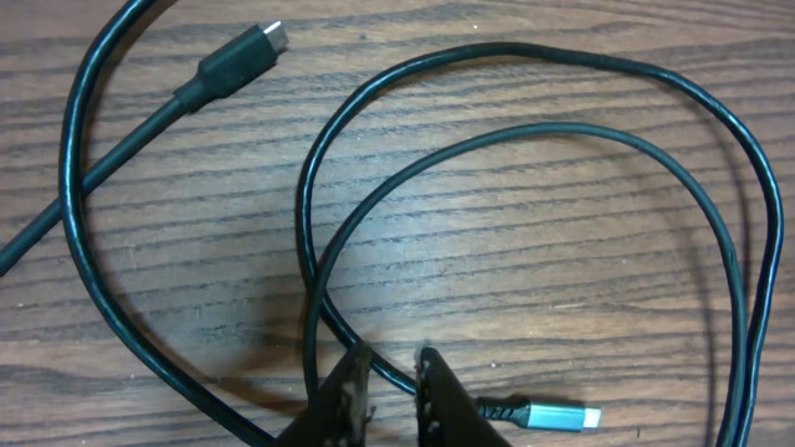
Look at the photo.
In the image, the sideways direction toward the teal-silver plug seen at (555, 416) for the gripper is right.
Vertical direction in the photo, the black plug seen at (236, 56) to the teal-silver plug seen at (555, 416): down.
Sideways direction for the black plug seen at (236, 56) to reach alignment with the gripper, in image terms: right.
